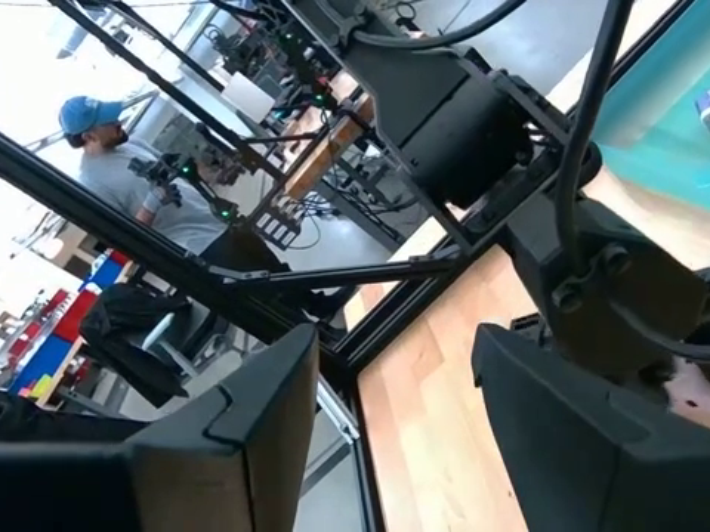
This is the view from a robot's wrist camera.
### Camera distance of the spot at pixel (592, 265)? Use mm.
203 mm

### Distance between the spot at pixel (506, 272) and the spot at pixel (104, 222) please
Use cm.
48.1 cm

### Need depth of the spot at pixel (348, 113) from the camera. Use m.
1.815 m

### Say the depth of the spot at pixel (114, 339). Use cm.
269.8 cm

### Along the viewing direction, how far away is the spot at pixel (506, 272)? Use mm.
580 mm

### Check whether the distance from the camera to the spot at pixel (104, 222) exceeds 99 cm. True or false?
False

